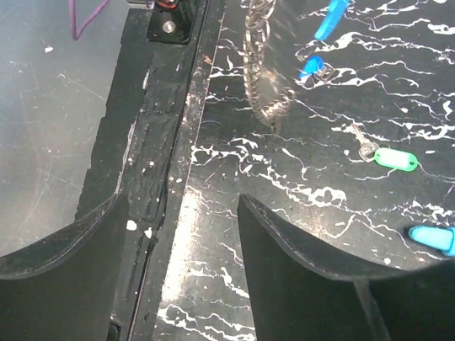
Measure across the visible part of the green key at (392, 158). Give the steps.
Real size ≈ 5.1 cm
Opposite edges: (374, 155), (417, 164)
Size in pixels = sqrt((417 - 374)^2 + (164 - 155)^2) = 44 px
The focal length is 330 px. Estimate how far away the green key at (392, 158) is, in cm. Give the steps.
Depth = focal length * real size / size in pixels = 330 * 5.1 / 44 = 38.2 cm
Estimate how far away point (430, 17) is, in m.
0.43
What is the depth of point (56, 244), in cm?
8.8
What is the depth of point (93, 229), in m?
0.10
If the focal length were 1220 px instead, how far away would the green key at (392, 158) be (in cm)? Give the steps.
Depth = focal length * real size / size in pixels = 1220 * 5.1 / 44 = 141.4 cm
